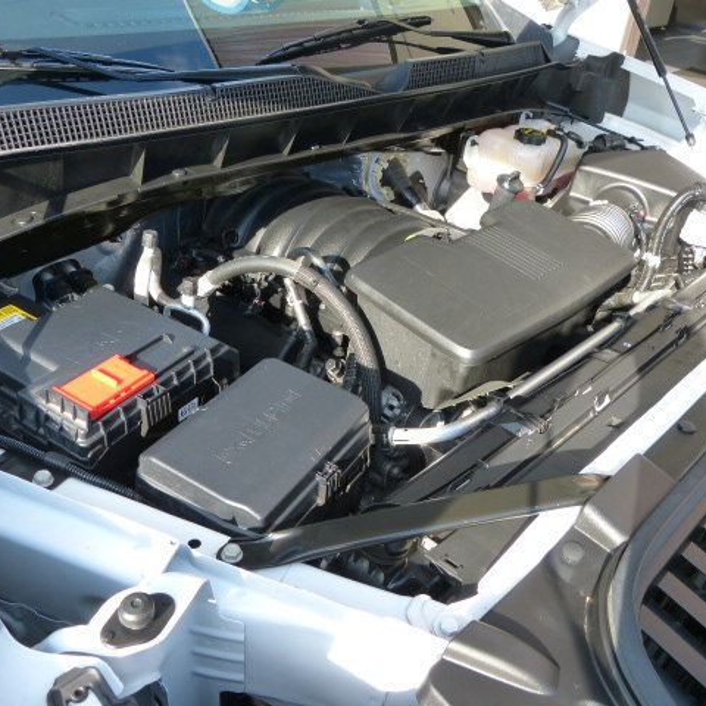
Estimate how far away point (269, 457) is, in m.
0.818
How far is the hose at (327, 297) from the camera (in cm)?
96.1
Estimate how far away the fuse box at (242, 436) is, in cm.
85.8
